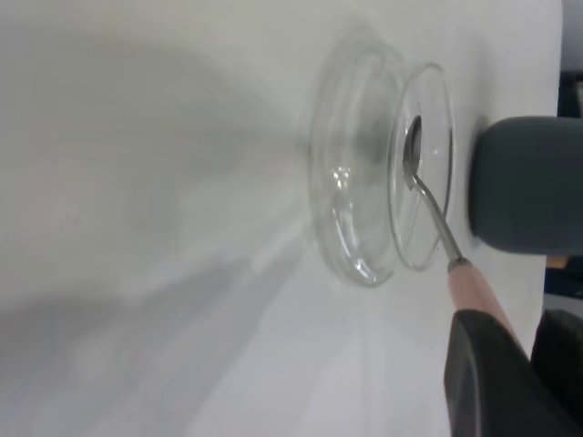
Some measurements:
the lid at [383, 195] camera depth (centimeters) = 24
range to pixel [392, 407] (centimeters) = 27
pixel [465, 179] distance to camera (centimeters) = 36
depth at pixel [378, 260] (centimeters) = 24
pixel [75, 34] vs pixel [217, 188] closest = pixel [75, 34]
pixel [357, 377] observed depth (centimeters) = 23
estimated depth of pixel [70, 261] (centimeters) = 10
